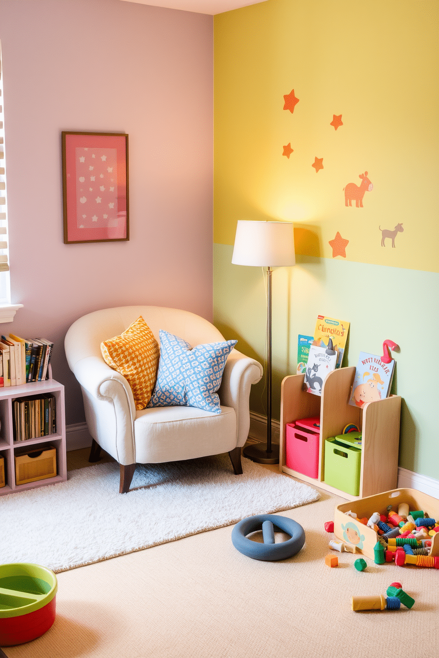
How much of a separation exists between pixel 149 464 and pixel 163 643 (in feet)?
4.97

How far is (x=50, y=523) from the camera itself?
2.80 m

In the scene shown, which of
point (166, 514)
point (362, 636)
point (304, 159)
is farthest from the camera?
point (304, 159)

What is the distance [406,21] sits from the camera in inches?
111

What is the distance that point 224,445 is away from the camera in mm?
3242

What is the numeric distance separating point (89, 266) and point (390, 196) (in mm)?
1700

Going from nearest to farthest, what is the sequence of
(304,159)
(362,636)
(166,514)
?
(362,636), (166,514), (304,159)

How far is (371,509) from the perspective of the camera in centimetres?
282

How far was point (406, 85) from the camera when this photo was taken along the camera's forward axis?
288cm

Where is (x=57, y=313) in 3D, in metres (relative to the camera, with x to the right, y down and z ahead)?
(-0.90, -0.09, 3.62)

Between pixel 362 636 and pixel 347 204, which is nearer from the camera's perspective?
pixel 362 636

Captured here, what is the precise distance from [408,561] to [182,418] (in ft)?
3.89

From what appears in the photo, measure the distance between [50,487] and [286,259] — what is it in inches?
64.9

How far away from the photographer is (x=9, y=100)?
10.8ft

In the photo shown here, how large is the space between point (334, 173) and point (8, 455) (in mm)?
2140

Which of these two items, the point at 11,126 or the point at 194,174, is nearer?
the point at 11,126

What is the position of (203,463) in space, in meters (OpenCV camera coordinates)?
(-0.09, 0.73, 3.52)

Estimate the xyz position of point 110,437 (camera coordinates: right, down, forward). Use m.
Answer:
(-0.53, 0.53, 3.14)

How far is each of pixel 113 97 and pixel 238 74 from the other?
0.75 m

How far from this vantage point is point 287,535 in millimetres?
2738

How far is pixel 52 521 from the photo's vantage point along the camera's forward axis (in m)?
2.83

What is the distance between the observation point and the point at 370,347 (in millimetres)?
3203
